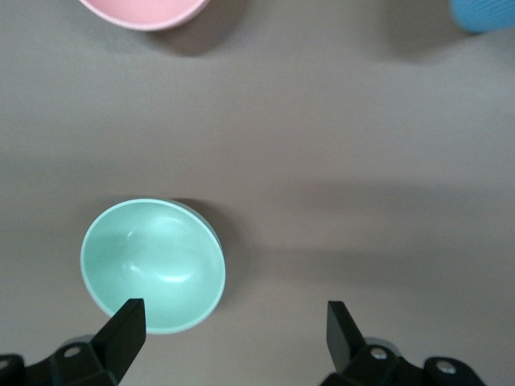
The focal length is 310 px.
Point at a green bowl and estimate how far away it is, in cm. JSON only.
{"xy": [153, 249], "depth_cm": 33.6}
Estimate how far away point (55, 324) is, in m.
0.37
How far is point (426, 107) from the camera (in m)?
0.30
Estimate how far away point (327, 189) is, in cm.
31.8
